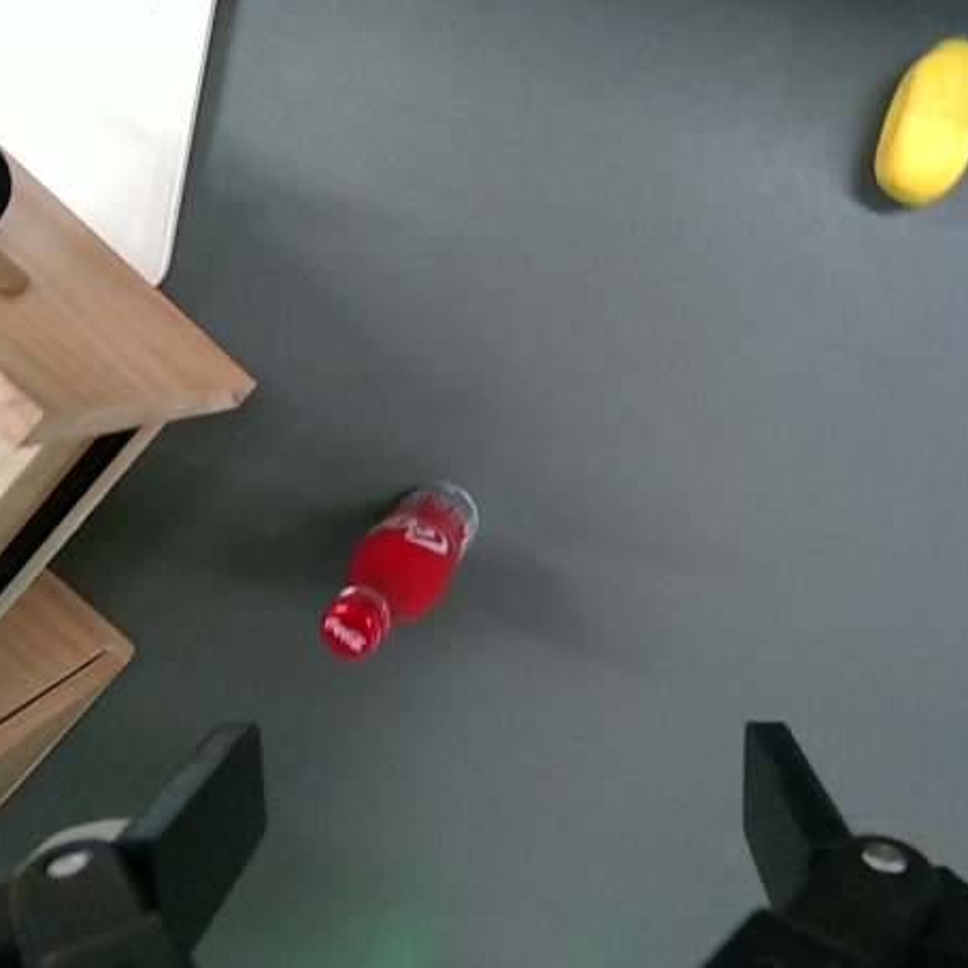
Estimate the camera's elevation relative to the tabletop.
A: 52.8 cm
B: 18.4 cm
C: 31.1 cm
A
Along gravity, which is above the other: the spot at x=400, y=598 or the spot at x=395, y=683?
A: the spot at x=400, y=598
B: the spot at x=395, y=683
A
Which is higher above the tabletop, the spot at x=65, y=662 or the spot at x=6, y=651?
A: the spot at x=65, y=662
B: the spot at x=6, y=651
B
